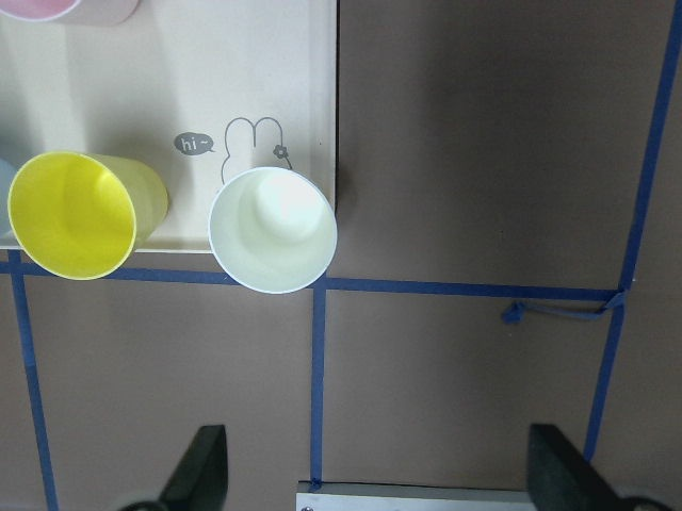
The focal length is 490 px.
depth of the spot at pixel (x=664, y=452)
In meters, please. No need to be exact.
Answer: 0.43 m
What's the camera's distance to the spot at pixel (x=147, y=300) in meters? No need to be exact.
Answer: 0.40 m
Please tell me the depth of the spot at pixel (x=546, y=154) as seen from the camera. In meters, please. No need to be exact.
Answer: 0.36 m
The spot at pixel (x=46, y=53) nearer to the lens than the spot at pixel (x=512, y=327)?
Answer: Yes
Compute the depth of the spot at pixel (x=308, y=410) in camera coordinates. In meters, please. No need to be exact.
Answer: 0.43 m
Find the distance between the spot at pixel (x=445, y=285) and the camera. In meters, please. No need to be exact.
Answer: 0.39 m
